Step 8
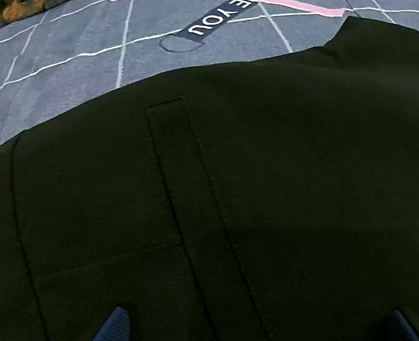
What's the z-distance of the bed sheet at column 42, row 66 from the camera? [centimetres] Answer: 26.2 cm.
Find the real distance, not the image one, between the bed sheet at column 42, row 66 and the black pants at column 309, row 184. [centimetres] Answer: 25.7 cm.
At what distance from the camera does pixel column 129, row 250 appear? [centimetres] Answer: 11.7 cm.
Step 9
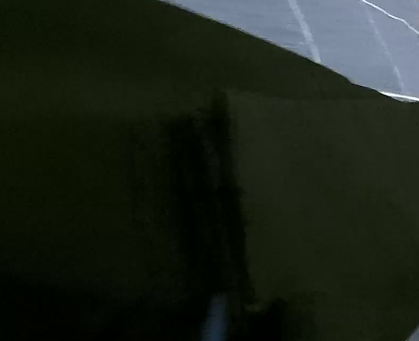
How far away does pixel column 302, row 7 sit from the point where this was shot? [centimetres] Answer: 23.0 cm.
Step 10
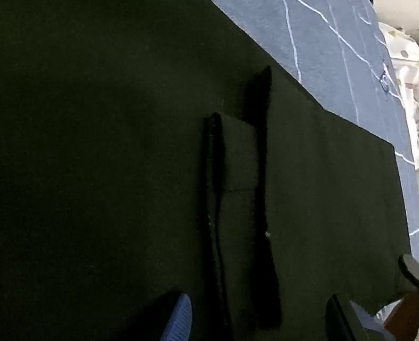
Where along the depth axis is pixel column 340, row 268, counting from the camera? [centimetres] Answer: 19.5 cm.
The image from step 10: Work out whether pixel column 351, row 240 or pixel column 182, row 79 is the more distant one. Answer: Pixel column 351, row 240.
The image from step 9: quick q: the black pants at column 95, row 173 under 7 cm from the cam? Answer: No.
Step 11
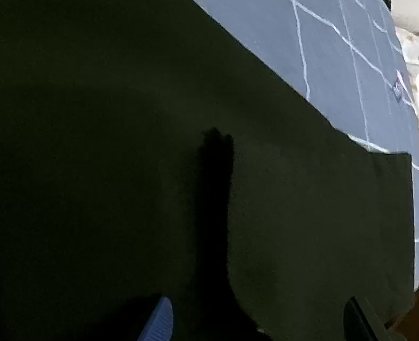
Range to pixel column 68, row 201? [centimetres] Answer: 10.3 cm.
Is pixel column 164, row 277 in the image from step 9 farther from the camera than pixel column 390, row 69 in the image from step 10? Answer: No.
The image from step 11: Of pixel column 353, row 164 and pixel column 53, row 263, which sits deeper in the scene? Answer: Pixel column 353, row 164.
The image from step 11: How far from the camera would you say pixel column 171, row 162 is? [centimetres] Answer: 13.4 cm.
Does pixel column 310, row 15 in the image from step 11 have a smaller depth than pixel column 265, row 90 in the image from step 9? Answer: No.
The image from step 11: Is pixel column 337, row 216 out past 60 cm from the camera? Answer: No.
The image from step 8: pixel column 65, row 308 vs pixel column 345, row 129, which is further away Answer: Pixel column 345, row 129.
